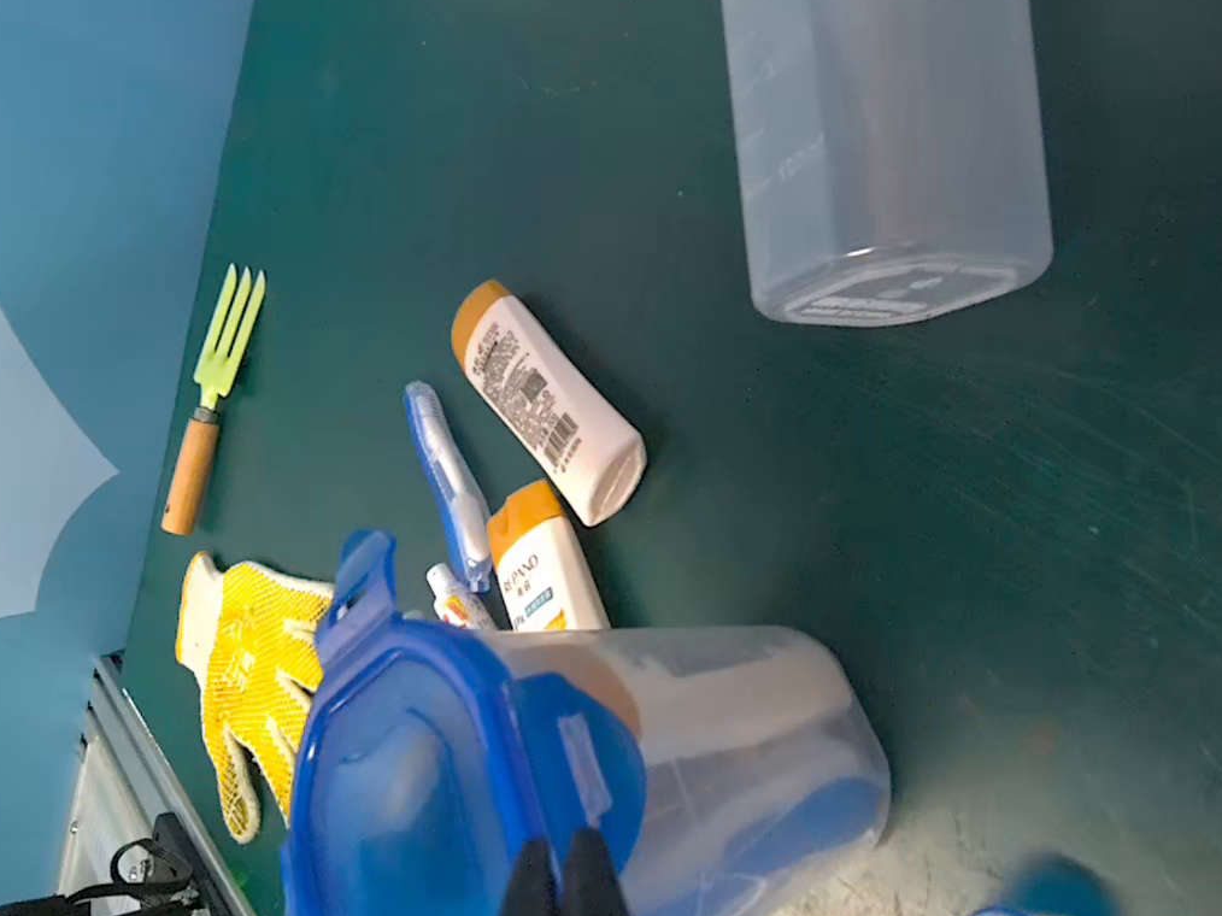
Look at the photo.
* **lens-to-yellow cap seen at (488, 291) distance:** 368 mm
* **the white bottle seen at (521, 371) grip opening:** 36 mm
* **the white bottle seen at (521, 371) depth value:** 336 mm
